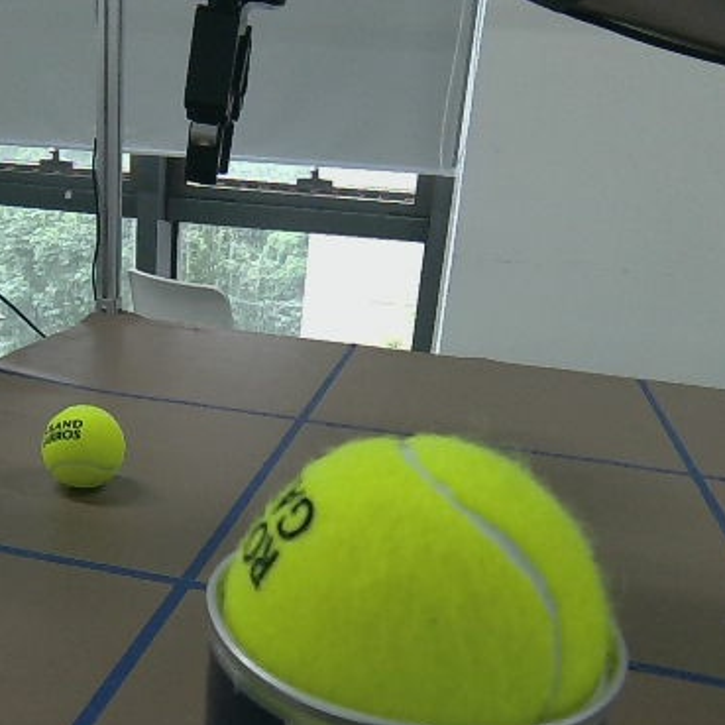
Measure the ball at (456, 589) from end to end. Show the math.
Actual size ≈ 6.4 cm
Endpoints: (251, 530), (613, 634)
Size in the image = √((613 − 251)² + (634 − 530)²) = 377 px
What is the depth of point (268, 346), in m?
1.277
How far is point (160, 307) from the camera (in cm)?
219.4
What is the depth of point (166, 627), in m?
0.563
